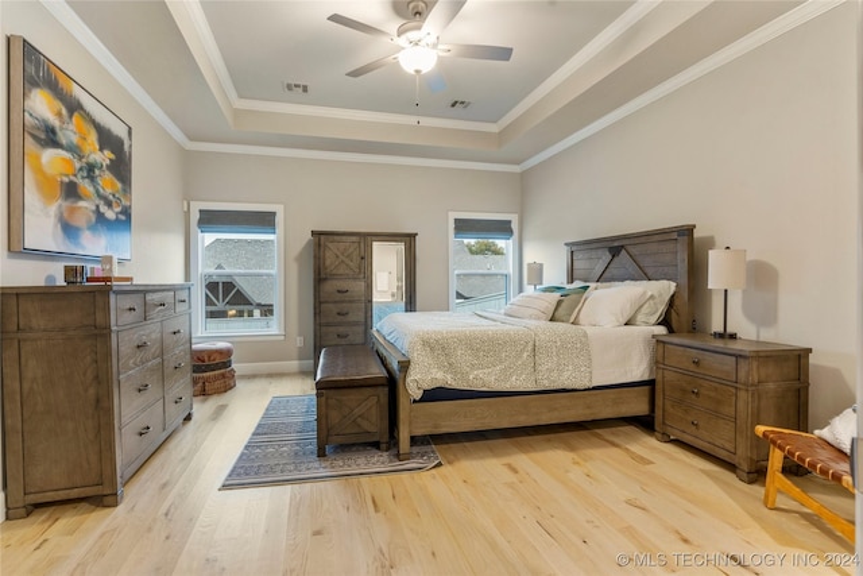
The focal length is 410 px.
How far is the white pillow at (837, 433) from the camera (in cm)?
193.6
